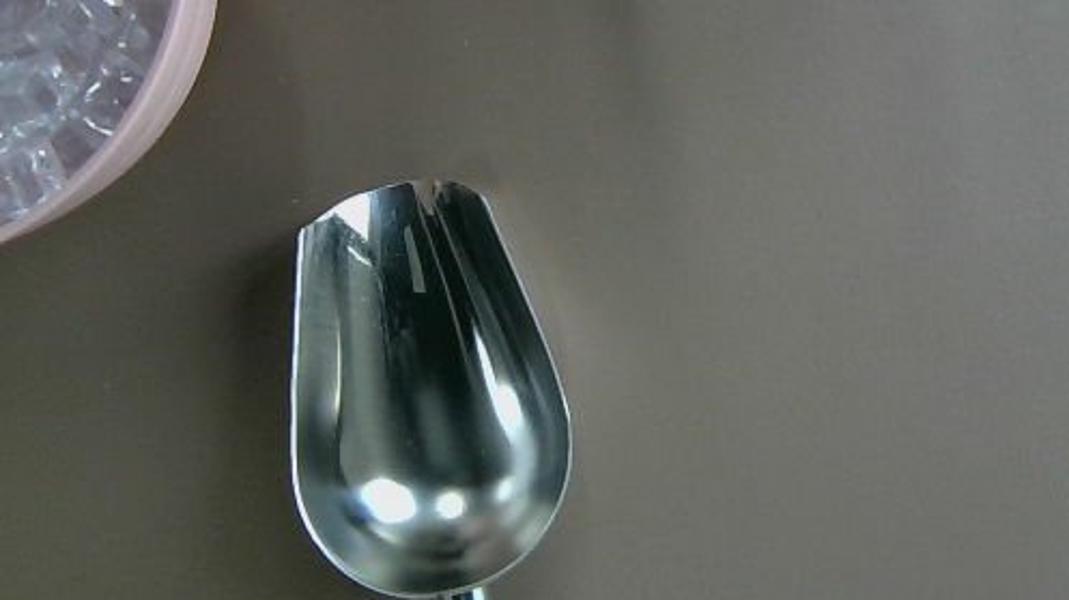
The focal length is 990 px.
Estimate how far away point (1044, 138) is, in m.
0.397
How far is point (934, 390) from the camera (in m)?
0.394
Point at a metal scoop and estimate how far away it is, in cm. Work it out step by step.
Position in the image: (431, 448)
Endpoints: (293, 452), (568, 452)
Size in the image = 568 − 293 = 275 px
True size ≈ 9.7 cm
Distance from the camera = focal length × true size / size in the image = 990 × 9.7 / 275 = 34.9 cm
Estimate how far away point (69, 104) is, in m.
0.317
